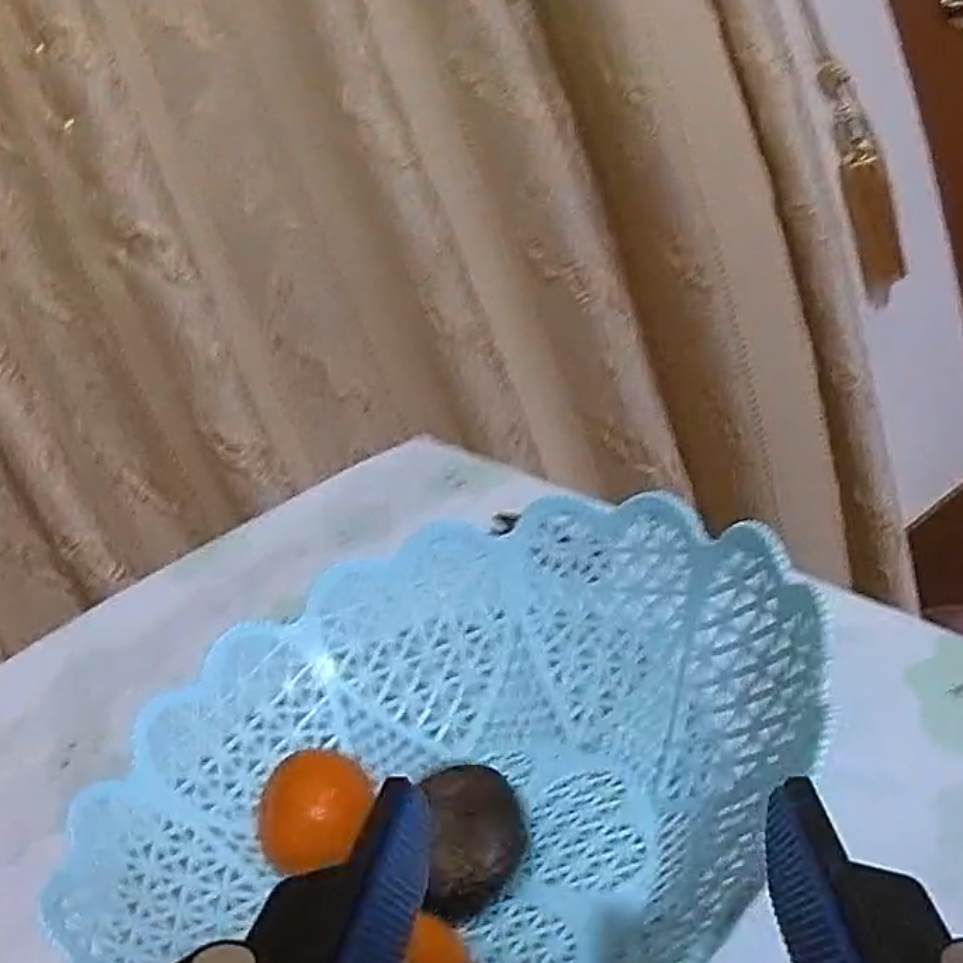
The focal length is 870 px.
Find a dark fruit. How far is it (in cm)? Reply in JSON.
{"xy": [477, 852], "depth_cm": 20.4}
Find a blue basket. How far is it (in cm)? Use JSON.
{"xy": [626, 661], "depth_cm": 26.2}
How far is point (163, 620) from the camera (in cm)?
46.3
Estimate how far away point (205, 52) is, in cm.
62.4
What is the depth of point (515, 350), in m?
0.82
